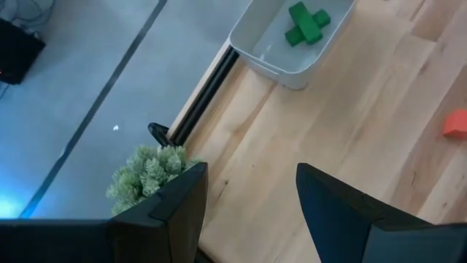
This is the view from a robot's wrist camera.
Q1. Which way would a fan aimed from the spiky green plant ball at (156, 164) at the red block at (456, 120) push the air, right or left as seen by the camera?
A) left B) right
A1. B

Q2. Suppose the red block at (456, 120) stays put and the spiky green plant ball at (156, 164) is blown toward it. Would the spiky green plant ball at (156, 164) drift to the right in the photo?
A) yes B) no
A2. A

